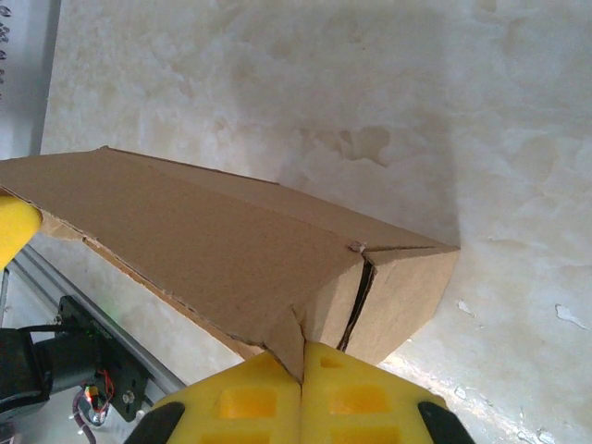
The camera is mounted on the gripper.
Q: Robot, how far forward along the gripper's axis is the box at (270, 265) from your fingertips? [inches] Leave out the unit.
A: 0.4
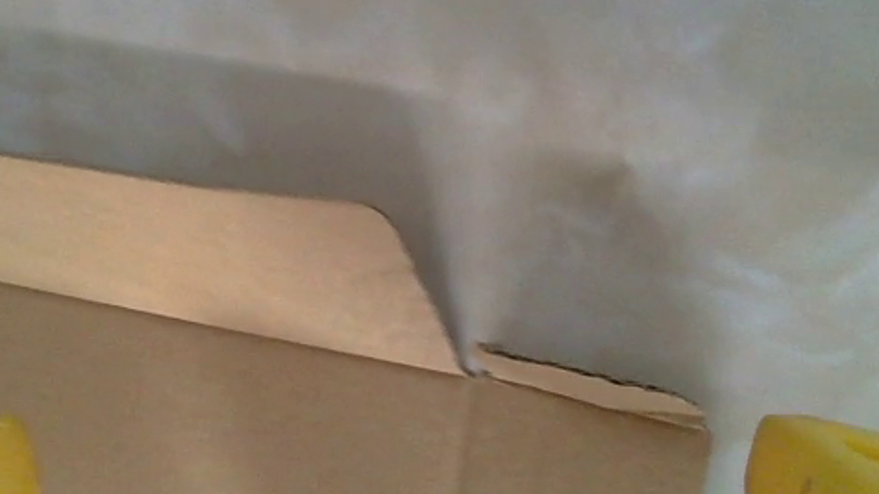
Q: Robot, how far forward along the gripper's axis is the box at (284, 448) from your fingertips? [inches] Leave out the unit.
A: 2.5
